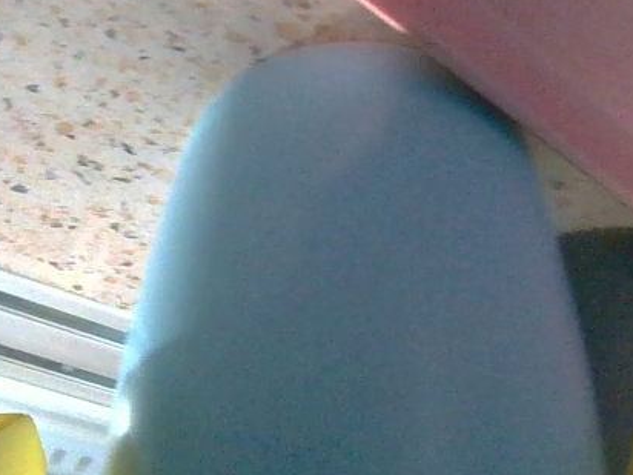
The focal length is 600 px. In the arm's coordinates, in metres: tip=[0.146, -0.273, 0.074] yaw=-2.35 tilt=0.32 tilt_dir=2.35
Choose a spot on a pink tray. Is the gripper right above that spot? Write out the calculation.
Pink tray: pixel (624, 2)
Going straight down, the gripper lands at: (333, 182)
Offset right in the image ≈ 0.052 m
Offset up in the image ≈ 0.043 m
Image right, in the arm's axes = (cos(yaw), sin(yaw)) = (cos(-2.35), sin(-2.35)) = (-0.703, -0.711)
Image up, in the arm's axes = (-sin(yaw), cos(yaw)) = (0.711, -0.703)
Move = offset right × image right + offset up × image up = 0.052 × (-0.703, -0.711) + 0.043 × (0.711, -0.703) = (-0.006, -0.067) m
New position = tip + move = (0.146, -0.273) + (-0.006, -0.067) = (0.140, -0.340) m
Distance to move = √((-0.006)² + (-0.067)²) = 0.067 m
Lined up (within 0.02 m)? 0.067 ≥ 0.02, so no
